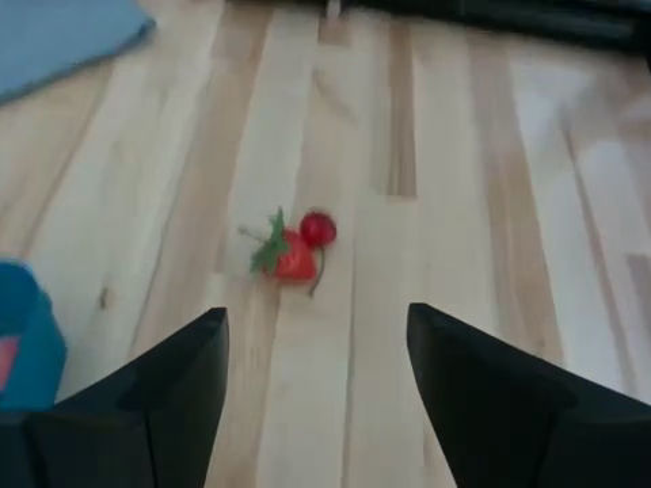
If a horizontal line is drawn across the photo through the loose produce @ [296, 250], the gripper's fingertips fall below it.
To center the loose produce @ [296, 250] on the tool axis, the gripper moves 0.001 meters right and 0.033 meters down.
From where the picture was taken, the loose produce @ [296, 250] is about 0.254 meters away.
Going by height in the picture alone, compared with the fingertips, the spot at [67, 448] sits lower.
